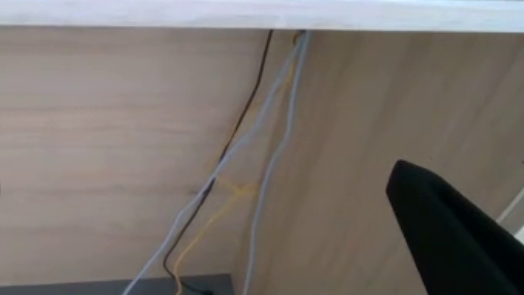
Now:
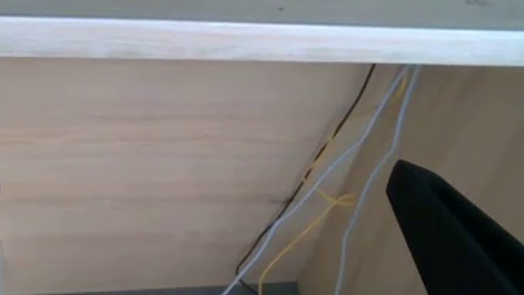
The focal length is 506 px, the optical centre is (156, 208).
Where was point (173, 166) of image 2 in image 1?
[80, 156]
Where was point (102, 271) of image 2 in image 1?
[30, 261]
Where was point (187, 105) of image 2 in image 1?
[82, 95]
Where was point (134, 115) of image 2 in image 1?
[30, 105]
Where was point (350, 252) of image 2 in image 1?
[264, 242]
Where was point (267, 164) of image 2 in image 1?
[175, 154]
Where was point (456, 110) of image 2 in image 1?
[332, 95]
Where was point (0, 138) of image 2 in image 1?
out of view
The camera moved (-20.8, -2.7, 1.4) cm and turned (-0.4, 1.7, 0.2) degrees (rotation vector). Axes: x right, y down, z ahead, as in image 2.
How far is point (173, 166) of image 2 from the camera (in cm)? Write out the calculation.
In image 1: (80, 156)
Lens distortion: small
Corrected for the turn = (80, 156) rotated by (0.4, -1.7, -0.2) degrees = (64, 152)
Parallax in x = 64 − 173 = -109 px
Pixels from centre = 64 − 156 = -92 px
Depth = (focal length × move right − pixels from centre × move ahead) / parallax = (506 × (-20.8) − (-92) × 1.4) / (-109) = (-10524.8 − (-128.8)) / (-109) = -10396 / (-109) = 95.4 cm
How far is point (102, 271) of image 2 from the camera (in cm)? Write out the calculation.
In image 1: (30, 261)
Lens distortion: small
Corrected for the turn = (30, 261) rotated by (0.4, -1.7, -0.2) degrees = (14, 258)
Parallax in x = 14 − 102 = -88 px
Pixels from centre = 14 − 156 = -142 px
Depth = (focal length × move right − pixels from centre × move ahead) / parallax = (506 × (-20.8) − (-142) × 1.4) / (-88) = (-10524.8 − (-198.8)) / (-88) = -10326 / (-88) = 117.3 cm
